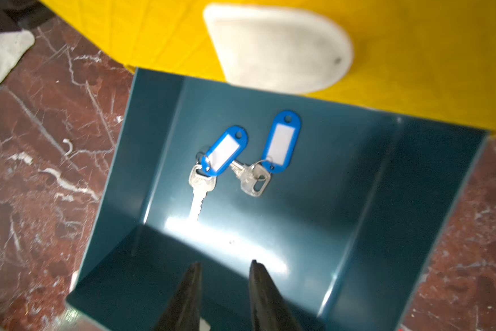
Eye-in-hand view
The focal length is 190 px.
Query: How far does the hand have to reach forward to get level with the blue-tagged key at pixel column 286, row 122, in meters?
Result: Close to 0.094 m.
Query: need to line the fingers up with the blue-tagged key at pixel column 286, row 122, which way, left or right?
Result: The blue-tagged key at pixel column 286, row 122? right.
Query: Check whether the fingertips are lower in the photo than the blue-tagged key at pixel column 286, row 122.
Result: Yes.
